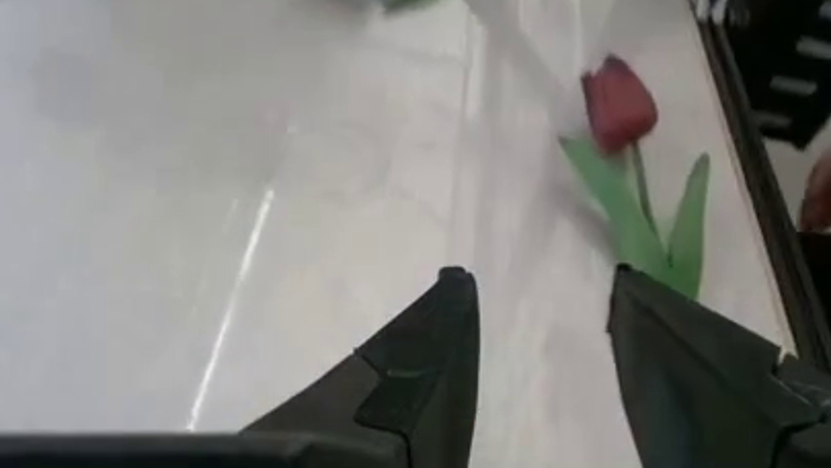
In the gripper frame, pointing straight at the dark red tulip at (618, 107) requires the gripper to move down.
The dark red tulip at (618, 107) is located 23.7 cm from the end effector's fingertips.
